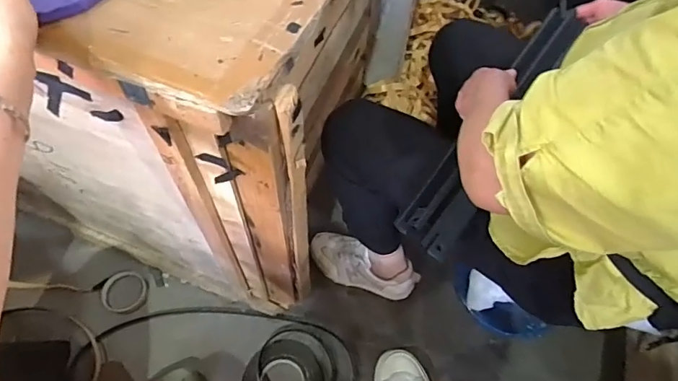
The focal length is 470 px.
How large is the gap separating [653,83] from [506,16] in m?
1.127

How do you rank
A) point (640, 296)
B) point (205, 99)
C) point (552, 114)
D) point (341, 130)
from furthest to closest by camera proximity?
point (341, 130) > point (640, 296) > point (205, 99) > point (552, 114)

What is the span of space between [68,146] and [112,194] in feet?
0.384

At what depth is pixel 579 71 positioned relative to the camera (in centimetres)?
34.2

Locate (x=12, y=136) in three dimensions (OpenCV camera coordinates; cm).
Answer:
(-21.0, -3.5, 30.3)

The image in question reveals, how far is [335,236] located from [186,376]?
0.379 meters

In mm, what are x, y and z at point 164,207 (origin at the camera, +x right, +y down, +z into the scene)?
(-255, 25, 686)

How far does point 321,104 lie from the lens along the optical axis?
0.928 metres

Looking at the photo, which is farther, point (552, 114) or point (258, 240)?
point (258, 240)

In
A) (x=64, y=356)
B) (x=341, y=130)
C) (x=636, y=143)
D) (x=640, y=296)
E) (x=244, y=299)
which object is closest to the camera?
(x=636, y=143)

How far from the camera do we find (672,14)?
28.7cm

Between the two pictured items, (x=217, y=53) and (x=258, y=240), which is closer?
(x=217, y=53)

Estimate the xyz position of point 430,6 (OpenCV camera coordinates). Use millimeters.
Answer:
(247, -494, 1264)

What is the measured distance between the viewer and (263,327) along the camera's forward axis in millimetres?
930

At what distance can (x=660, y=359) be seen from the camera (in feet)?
2.694

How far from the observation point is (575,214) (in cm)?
34.8

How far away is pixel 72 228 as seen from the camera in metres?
0.970

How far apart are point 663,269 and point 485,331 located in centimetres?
59.9

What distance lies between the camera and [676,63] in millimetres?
282

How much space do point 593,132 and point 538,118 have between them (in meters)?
0.039

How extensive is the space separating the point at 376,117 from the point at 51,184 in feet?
1.864

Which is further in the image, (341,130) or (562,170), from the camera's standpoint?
(341,130)

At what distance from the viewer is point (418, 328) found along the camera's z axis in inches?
36.49
